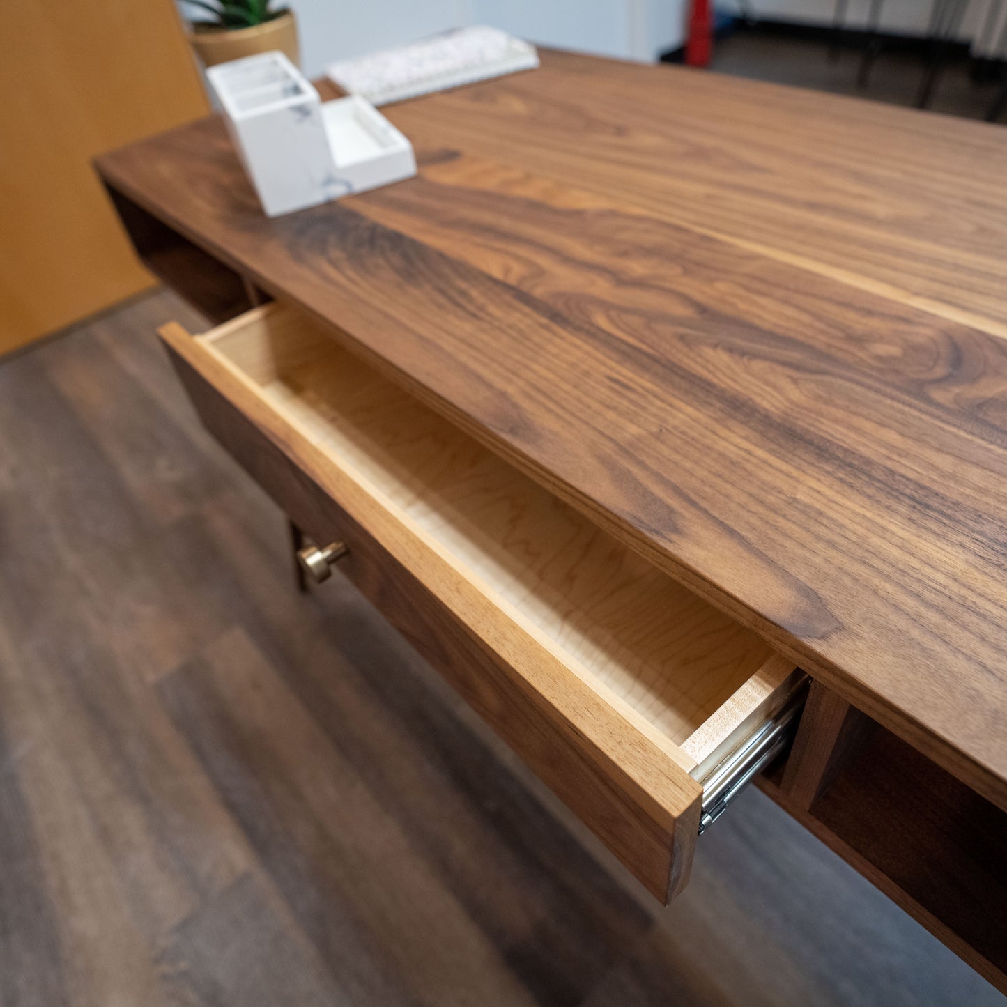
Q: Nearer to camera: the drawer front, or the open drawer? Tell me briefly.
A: The nearer one is the drawer front.
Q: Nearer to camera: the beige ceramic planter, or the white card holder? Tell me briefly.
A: The nearer one is the white card holder.
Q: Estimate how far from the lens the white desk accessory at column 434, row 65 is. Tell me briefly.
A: The white desk accessory at column 434, row 65 sits about 1.229 m away.
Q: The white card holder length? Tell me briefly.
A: close to 0.206 m
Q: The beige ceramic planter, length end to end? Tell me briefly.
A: 0.131 m or so.
